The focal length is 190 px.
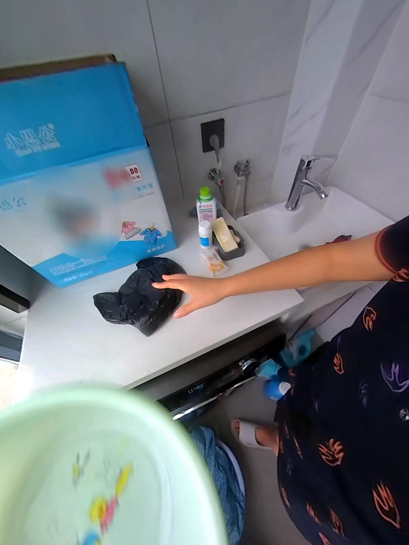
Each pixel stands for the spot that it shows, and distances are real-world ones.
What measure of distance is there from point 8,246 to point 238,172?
2.542 ft

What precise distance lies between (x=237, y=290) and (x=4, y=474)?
17.45 inches

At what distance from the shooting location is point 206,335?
1.567ft

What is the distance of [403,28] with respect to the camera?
447mm

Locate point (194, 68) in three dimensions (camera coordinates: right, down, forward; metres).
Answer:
(-0.031, -0.620, 0.584)

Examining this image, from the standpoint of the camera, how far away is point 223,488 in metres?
0.777

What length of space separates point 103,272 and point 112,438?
0.436 m

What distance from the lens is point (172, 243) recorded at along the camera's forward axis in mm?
628

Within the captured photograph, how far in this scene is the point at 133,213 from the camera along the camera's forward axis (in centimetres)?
50.9

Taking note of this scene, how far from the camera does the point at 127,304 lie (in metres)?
0.523

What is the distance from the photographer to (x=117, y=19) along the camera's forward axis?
56.1 centimetres

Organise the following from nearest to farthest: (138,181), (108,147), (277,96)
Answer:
(108,147) < (138,181) < (277,96)

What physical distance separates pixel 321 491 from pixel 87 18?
4.390 ft

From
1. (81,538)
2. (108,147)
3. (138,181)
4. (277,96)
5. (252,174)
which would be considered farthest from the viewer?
(252,174)

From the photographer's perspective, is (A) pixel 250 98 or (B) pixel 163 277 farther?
(A) pixel 250 98

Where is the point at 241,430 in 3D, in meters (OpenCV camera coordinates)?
(0.190, 0.802, 0.973)

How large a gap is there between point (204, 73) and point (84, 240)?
0.615 metres

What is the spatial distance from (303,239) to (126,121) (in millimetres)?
722

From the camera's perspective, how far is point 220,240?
1.988ft

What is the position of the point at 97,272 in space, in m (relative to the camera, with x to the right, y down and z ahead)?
(-0.333, -0.001, 0.599)

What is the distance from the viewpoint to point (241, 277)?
0.377 metres

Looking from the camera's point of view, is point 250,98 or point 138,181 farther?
point 250,98

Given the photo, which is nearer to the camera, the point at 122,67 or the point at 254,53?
the point at 122,67
